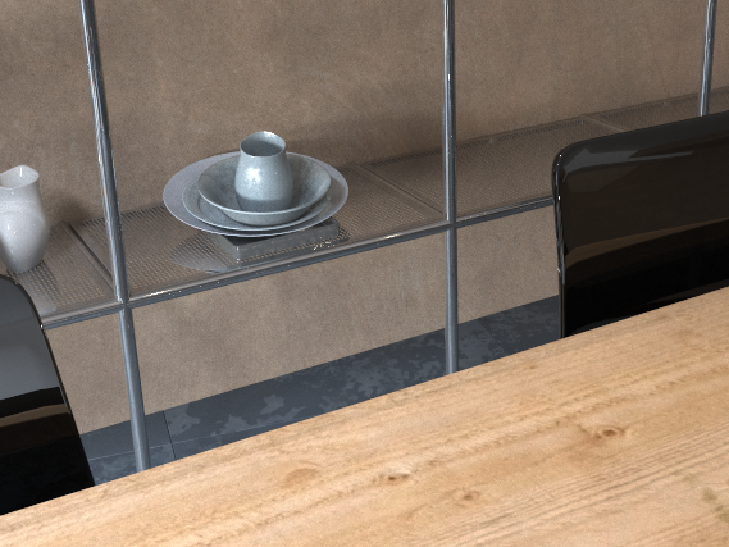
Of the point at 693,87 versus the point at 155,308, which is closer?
the point at 155,308

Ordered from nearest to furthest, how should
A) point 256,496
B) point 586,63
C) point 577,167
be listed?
1. point 256,496
2. point 577,167
3. point 586,63

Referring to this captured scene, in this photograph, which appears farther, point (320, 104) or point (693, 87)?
point (693, 87)

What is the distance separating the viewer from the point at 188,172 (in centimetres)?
200

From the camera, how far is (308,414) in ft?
7.12

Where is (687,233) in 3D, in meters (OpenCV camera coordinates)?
(0.30, -0.04, 1.05)

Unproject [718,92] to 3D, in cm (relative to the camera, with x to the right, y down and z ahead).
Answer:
(81, -41, 256)

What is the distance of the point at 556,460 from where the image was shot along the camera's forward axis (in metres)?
0.72

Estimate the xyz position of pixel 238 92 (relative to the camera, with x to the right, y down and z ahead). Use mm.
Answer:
(-227, -327, 2046)

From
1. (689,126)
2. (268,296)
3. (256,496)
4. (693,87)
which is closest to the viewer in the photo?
(256,496)

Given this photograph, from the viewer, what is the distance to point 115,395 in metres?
2.15

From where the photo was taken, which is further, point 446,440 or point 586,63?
point 586,63

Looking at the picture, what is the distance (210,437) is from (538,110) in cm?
95

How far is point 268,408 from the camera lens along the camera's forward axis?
7.21ft

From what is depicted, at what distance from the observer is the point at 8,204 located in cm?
175

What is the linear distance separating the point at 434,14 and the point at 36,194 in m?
0.85

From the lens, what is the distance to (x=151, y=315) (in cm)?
212

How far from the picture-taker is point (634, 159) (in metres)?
1.02

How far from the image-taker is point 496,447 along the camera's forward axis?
0.74 m

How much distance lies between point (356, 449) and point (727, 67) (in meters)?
2.12

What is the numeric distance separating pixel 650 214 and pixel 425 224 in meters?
0.88

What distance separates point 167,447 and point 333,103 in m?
0.70

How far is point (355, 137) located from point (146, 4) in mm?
492
